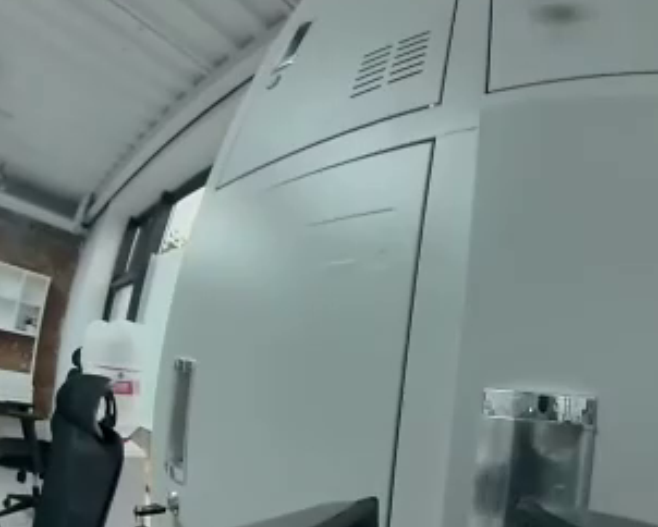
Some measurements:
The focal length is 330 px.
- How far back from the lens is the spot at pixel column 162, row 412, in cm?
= 30.9
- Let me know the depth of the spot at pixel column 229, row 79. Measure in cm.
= 190.4
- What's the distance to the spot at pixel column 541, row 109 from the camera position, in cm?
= 15.3
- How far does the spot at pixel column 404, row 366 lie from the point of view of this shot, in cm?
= 14.8
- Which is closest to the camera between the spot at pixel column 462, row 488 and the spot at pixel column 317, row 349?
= spot at pixel column 462, row 488
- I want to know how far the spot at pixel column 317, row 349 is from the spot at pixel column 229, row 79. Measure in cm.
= 211.0
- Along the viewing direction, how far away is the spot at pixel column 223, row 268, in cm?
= 30.4
